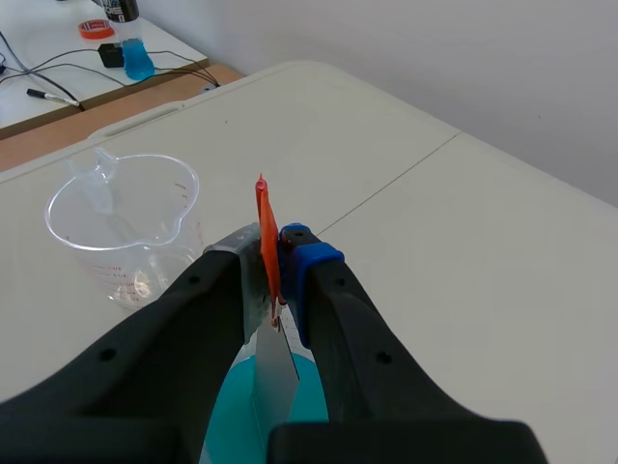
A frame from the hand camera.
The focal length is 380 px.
Q1. Can you tell how far the blue liquid near (x=237, y=416) is from the camera?
A1. 21.9 cm

Q2. More than 4 cm between the camera and the surface at (x=378, y=331)?
A2. yes

Q3. How far does the camera sit from the surface at (x=580, y=99)?
A3. 47.2 cm

Q4. Need the closer of the surface at (x=244, y=135) and the surface at (x=341, y=49) to the camera.
A4. the surface at (x=244, y=135)

